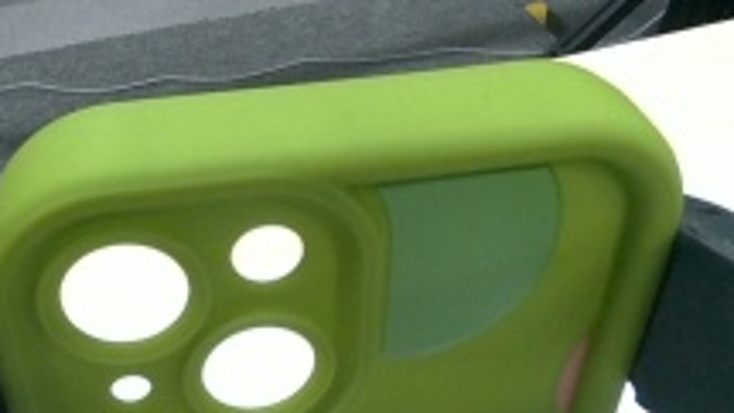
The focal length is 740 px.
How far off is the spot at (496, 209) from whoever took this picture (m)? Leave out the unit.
0.072
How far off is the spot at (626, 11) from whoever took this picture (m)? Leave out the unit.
1.410
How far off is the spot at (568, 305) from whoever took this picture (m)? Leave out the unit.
0.081
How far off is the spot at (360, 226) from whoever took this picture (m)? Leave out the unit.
0.067
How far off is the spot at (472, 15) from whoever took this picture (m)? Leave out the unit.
1.623
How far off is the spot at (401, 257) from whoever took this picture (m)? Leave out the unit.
0.070
